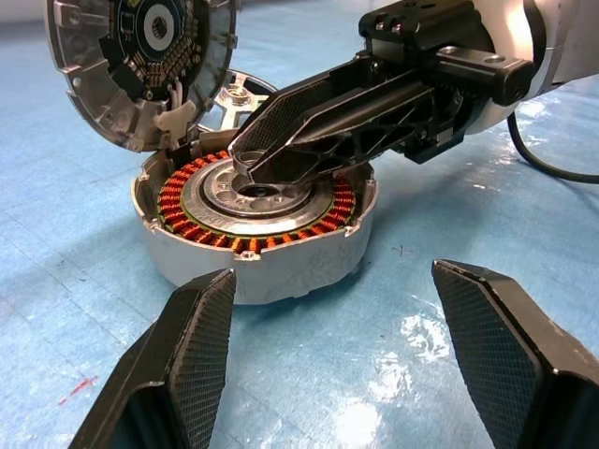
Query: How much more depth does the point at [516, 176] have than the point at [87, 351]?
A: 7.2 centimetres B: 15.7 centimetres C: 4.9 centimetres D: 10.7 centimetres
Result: D
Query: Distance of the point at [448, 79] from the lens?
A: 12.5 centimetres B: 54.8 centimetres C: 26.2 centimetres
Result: A
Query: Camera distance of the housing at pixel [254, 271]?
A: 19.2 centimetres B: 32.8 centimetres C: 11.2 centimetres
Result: C
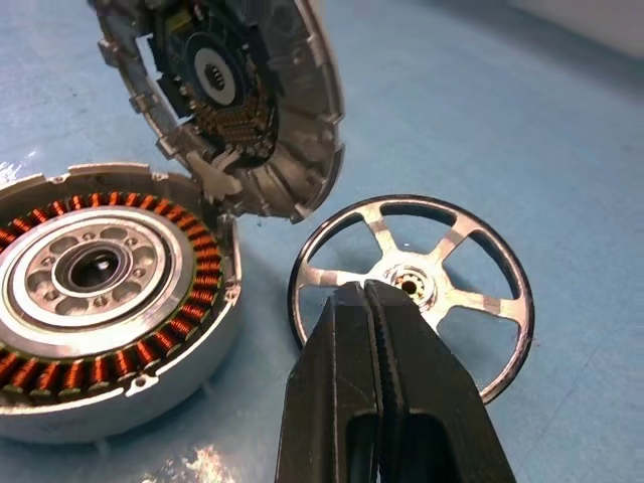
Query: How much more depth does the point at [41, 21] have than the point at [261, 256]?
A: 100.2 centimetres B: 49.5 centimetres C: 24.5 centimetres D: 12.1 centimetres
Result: D
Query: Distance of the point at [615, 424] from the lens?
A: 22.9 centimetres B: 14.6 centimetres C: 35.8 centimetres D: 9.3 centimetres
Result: B
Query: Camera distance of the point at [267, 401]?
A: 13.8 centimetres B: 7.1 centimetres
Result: A
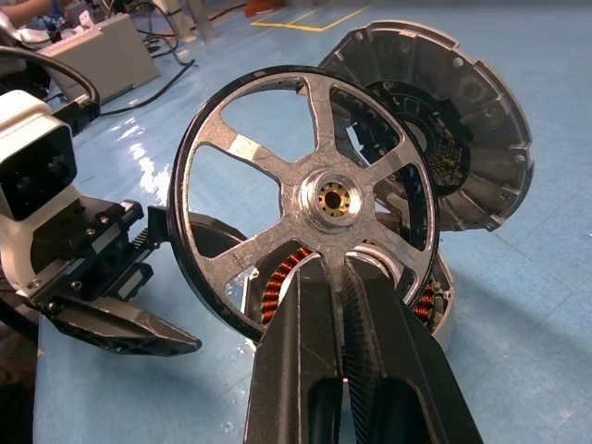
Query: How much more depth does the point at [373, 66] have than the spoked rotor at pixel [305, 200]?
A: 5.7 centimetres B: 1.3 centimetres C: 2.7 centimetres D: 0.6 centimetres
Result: C
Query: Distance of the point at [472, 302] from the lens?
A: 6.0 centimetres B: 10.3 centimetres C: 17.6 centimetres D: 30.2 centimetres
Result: C
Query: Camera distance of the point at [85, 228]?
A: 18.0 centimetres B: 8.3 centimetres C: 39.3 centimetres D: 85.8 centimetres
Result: A
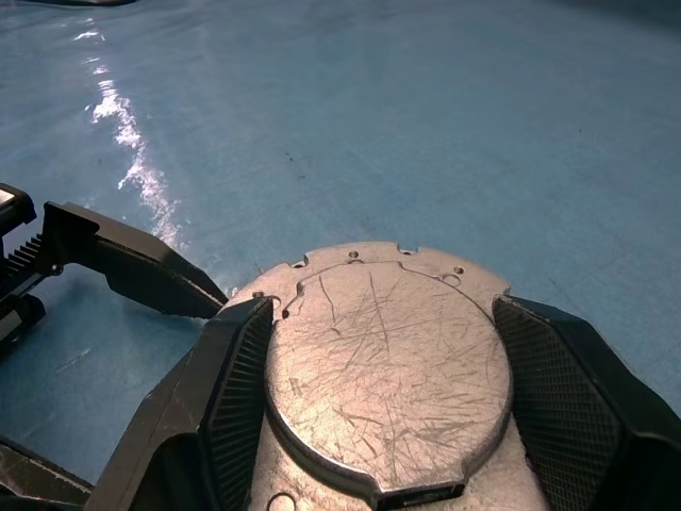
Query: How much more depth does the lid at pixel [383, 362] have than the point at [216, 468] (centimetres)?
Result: 2.6 centimetres
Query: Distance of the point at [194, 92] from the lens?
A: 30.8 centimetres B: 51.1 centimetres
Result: A
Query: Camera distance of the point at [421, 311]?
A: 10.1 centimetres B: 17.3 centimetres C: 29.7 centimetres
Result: A
